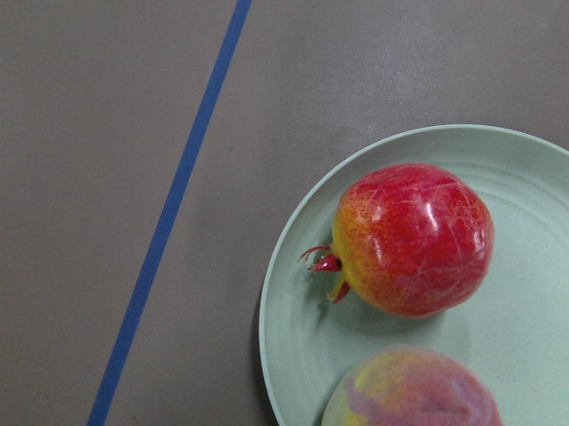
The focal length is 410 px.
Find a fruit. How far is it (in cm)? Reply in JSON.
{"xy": [413, 230], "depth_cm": 18.0}
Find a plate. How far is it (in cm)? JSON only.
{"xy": [507, 332], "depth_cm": 23.4}
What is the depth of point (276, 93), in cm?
27.6
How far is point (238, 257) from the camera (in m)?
0.255
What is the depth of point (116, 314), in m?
0.251
